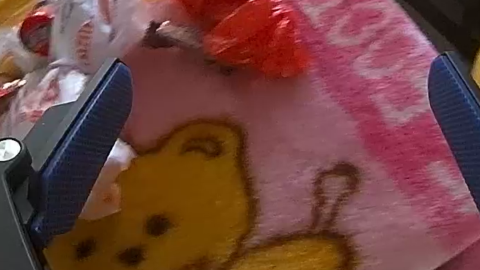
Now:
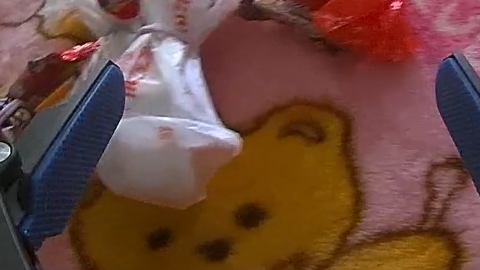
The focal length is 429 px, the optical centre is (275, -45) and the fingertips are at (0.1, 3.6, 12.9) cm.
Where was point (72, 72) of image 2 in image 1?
[4, 107]
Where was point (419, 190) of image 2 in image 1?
[308, 196]
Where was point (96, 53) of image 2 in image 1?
[22, 89]
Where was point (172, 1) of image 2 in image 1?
[75, 37]
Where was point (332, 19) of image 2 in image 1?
[219, 42]
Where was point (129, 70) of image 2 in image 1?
[39, 101]
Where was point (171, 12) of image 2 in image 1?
[75, 47]
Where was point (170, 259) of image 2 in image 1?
[96, 266]
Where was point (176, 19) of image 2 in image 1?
[79, 53]
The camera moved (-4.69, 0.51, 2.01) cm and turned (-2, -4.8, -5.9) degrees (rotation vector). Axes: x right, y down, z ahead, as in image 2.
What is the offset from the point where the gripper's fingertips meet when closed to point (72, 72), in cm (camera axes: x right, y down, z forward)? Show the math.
Match in image 1: (4, 107)
Lens distortion: too large to triangulate
Estimated depth ≈ 21.2 cm
Right of the camera ≈ -11.2 cm
Down from the camera ≈ 6.5 cm
From the fingertips = (right, down, depth) - fingertips = (-11.2, 6.5, 21.2) - (0.1, 3.6, 12.9) = (-11.3, 2.9, 8.3) cm
Between the fingers? no
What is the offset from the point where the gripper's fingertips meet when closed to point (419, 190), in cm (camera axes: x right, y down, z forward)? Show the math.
Match in image 1: (308, 196)
Lens distortion: too large to triangulate
Estimated depth ≈ 17.0 cm
Right of the camera ≈ 6.7 cm
Down from the camera ≈ 10.9 cm
From the fingertips = (right, down, depth) - fingertips = (6.7, 10.9, 17.0) - (0.1, 3.6, 12.9) = (6.6, 7.3, 4.1) cm
Between the fingers? no
